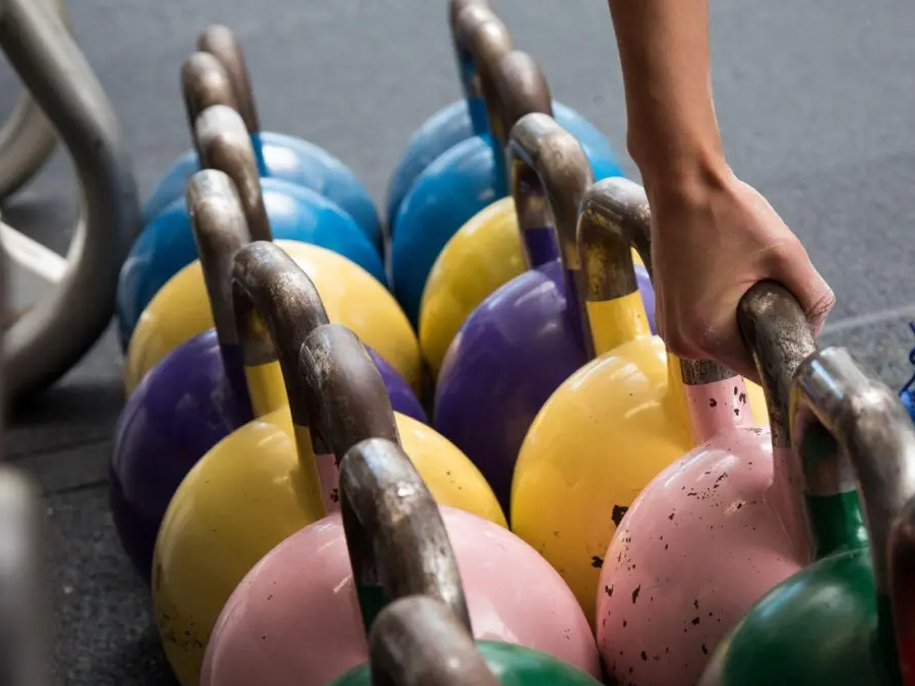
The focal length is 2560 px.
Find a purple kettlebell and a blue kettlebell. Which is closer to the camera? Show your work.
Purple kettlebell: pixel (193, 383), depth ≈ 167.7 cm
Blue kettlebell: pixel (462, 163), depth ≈ 199.8 cm
Depths: 167.7 < 199.8
Closer to the camera: purple kettlebell
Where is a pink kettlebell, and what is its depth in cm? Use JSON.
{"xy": [321, 599], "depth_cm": 138.0}
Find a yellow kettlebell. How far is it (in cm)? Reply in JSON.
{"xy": [269, 466], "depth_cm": 152.3}
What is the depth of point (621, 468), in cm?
152.5
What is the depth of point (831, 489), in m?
1.31
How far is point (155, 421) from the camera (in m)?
1.68
